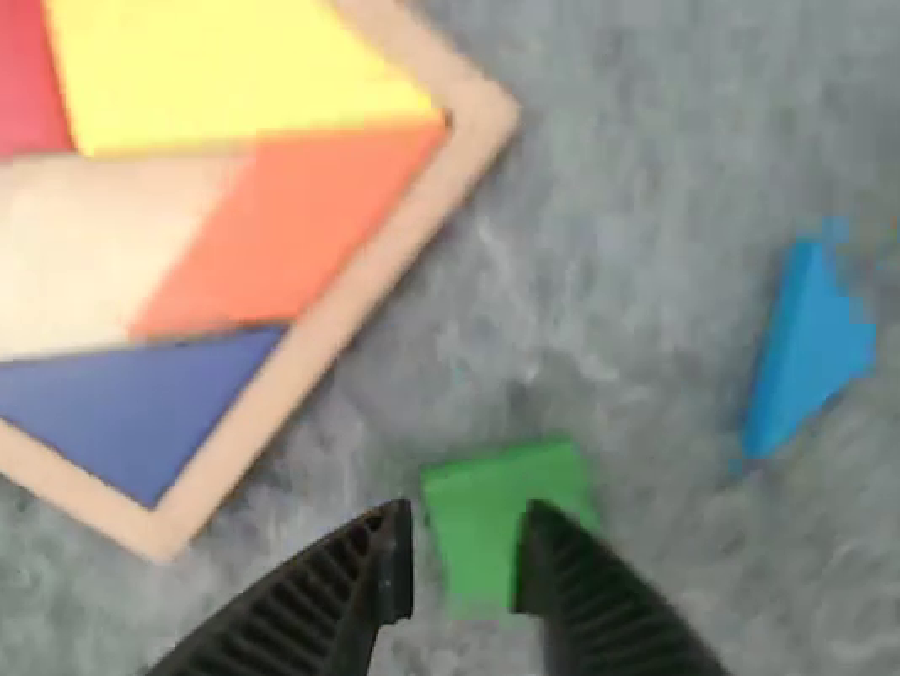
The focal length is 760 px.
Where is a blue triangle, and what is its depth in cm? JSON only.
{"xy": [128, 413], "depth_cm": 15.3}
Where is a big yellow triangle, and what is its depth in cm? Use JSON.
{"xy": [159, 75], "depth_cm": 13.9}
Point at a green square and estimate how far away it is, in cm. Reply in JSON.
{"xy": [476, 496], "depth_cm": 16.6}
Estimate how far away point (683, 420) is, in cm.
17.6
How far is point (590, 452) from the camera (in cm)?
17.5
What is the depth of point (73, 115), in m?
0.14
